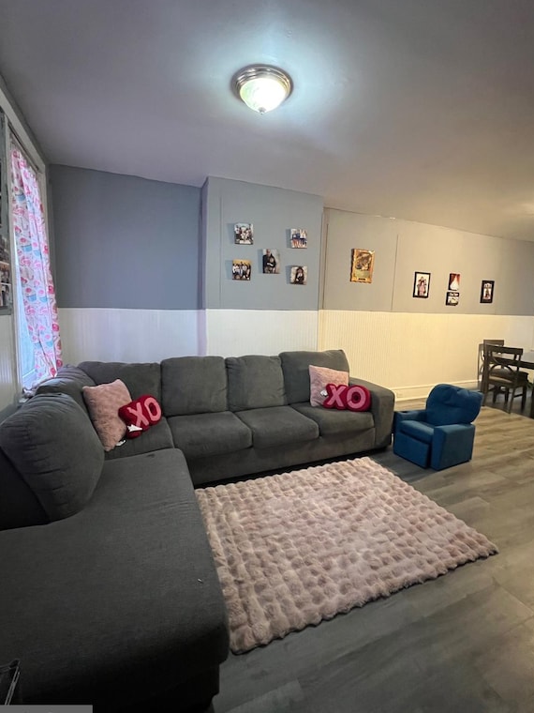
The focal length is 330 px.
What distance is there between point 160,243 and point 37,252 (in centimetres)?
124

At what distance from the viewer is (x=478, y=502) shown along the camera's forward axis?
7.63ft

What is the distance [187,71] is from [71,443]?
6.13ft

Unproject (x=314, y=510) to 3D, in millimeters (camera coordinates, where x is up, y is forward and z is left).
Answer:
(-979, 2127, -299)

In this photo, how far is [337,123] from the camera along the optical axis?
2.01 metres

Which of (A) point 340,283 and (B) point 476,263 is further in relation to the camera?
(B) point 476,263

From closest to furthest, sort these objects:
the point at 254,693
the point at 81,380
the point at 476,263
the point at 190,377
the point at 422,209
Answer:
1. the point at 254,693
2. the point at 81,380
3. the point at 190,377
4. the point at 422,209
5. the point at 476,263

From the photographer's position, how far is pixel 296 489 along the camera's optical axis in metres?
2.37

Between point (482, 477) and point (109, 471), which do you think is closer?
point (109, 471)

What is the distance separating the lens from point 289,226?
3.37 meters

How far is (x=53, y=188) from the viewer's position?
9.26 feet

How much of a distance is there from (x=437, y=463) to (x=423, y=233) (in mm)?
3207

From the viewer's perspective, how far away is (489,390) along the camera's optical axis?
519 cm

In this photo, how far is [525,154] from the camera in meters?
2.35

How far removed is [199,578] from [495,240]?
6.03 metres

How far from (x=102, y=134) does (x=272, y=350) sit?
7.67 feet

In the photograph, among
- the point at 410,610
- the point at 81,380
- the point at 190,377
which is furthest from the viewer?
the point at 190,377

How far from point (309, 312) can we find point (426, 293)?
2.13 metres

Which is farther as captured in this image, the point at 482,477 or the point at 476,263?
the point at 476,263

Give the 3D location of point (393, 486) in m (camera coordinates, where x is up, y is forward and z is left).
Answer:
(-0.94, 2.44, -0.92)

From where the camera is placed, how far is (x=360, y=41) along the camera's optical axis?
1378 millimetres

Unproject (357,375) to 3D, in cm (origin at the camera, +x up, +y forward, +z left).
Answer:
(-25, 445, -122)

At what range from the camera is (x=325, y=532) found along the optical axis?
1928mm
